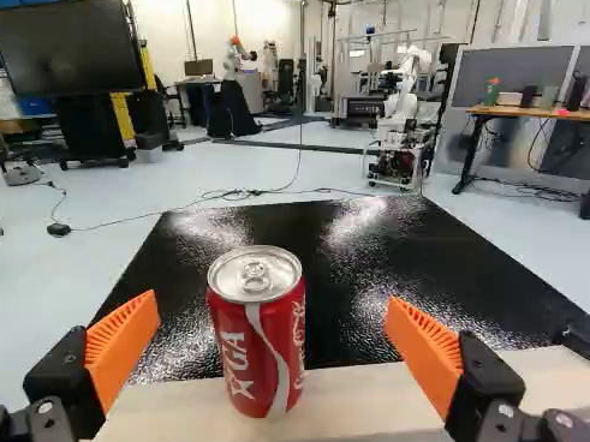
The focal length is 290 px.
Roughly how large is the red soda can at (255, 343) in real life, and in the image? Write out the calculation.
Physical span: about 11.4 cm
Edges: (255, 245), (255, 417)
Span in pixels = 417 - 245 = 172 px
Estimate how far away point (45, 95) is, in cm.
321.0
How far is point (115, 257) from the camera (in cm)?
187.0
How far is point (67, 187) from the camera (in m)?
3.254
